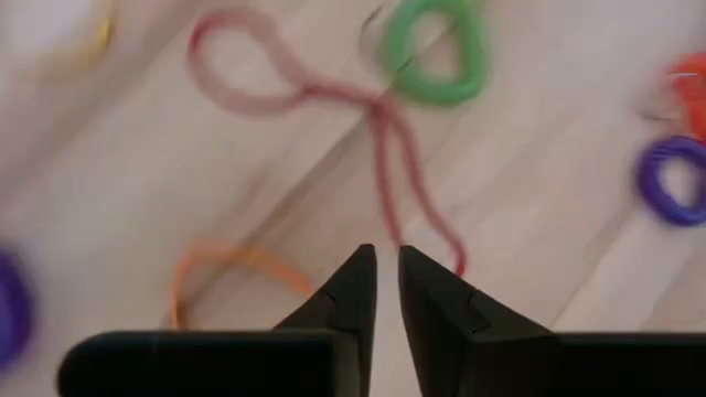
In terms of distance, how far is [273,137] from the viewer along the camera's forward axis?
0.137 meters

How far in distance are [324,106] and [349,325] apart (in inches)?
3.98

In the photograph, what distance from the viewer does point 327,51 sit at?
0.142 m

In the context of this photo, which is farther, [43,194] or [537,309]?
[537,309]

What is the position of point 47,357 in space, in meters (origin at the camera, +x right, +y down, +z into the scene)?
(-0.103, 0.052, 0.118)

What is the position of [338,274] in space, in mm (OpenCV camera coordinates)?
(-4, 17, 83)

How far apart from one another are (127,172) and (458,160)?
13.0 centimetres

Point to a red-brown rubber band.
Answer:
(380, 154)

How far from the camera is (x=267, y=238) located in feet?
0.449

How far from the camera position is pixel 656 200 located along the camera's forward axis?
0.613 ft

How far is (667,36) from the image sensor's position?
0.629ft

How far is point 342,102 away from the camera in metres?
0.144

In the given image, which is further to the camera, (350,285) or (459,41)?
(459,41)

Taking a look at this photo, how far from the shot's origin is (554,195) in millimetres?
172

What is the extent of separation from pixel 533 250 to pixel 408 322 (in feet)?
0.348

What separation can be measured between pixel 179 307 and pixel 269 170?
0.195 feet

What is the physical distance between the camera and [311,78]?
0.461ft

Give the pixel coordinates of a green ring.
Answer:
[434, 50]
